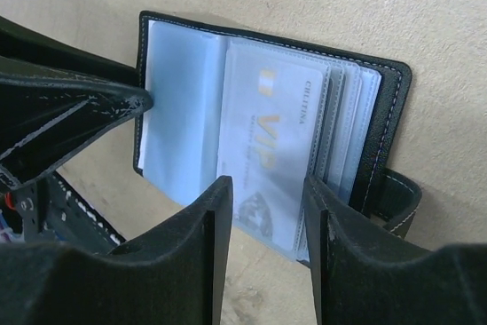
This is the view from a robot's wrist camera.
1. For alignment with the card holder located at (182,52), is a left correction of the hand required?
Yes.
2. Please find the distance between the pale credit card located at (270,92) and the gripper's fingertips. Give it in centimeters.
3.9 cm.
3. How far is the card holder located at (182,52) in front of your fingers, counting only the direction they point? Give it in centimeters.
6.9 cm.
